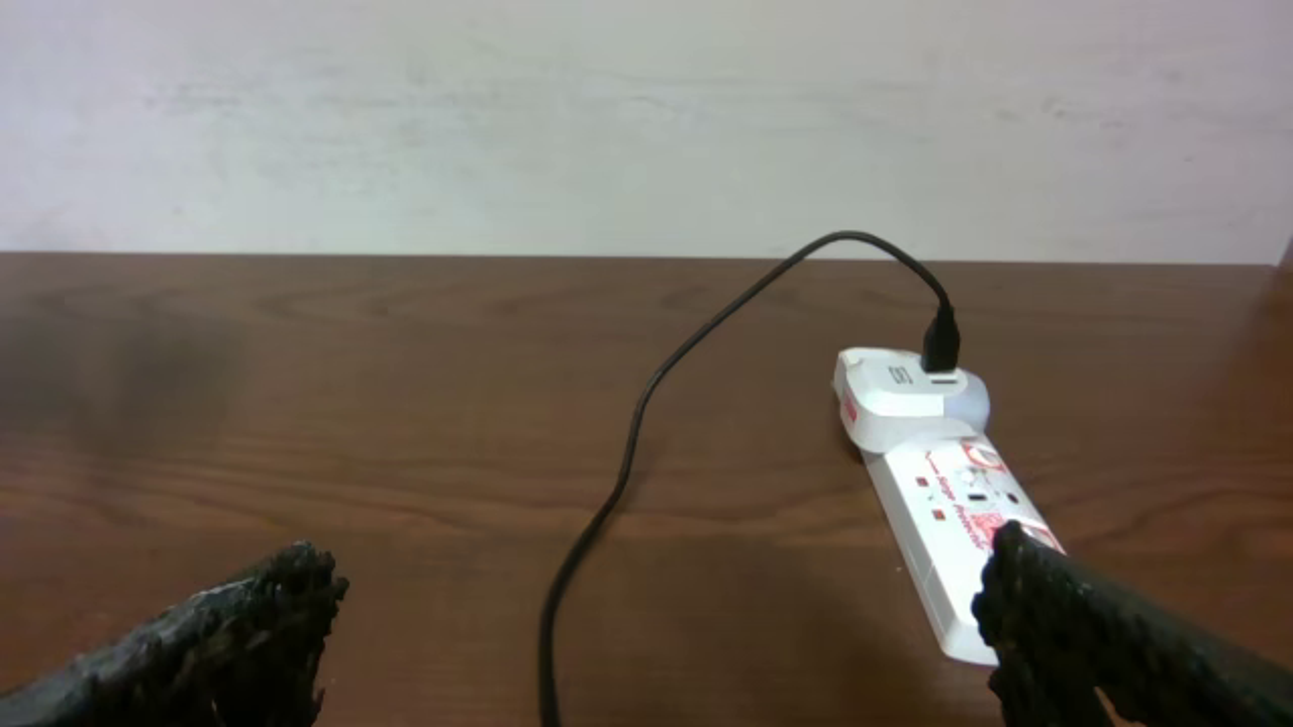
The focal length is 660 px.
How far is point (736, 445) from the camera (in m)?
0.377
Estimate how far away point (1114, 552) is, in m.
0.305
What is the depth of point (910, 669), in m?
0.256
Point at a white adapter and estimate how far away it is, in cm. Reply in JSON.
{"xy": [914, 412], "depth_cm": 31.2}
